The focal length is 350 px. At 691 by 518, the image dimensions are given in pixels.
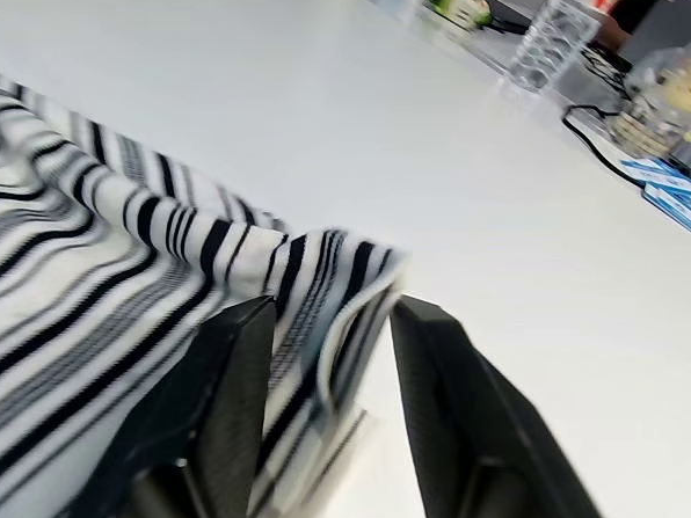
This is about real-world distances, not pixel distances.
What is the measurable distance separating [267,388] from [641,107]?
0.63 metres

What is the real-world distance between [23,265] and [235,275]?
0.231 ft

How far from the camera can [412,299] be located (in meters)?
0.09

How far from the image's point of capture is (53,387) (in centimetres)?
9.7

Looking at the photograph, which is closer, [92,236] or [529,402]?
[529,402]

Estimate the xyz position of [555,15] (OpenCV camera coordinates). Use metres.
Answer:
(0.279, -0.322, 0.494)

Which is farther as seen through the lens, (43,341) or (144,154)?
(144,154)

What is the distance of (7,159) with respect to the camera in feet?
0.47

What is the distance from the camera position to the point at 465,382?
0.06 metres

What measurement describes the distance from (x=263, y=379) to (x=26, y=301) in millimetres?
88

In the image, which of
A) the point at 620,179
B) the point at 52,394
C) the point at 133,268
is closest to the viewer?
the point at 52,394

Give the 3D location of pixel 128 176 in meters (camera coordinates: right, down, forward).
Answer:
(-0.094, -0.035, 0.153)

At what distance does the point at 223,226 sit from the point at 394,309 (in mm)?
82

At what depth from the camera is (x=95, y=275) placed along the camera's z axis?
12.4cm

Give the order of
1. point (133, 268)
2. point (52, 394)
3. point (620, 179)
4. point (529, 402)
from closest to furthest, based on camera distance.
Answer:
point (529, 402)
point (52, 394)
point (133, 268)
point (620, 179)

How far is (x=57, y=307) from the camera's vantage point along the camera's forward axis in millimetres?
112

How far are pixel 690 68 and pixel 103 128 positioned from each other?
0.64 m

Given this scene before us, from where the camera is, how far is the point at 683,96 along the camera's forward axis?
464 millimetres

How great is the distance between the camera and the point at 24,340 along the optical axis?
0.336 feet

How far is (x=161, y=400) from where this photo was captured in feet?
0.19

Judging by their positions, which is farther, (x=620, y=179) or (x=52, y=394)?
(x=620, y=179)

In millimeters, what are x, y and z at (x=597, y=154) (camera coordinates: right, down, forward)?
(327, -134, 476)

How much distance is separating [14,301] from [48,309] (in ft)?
0.03
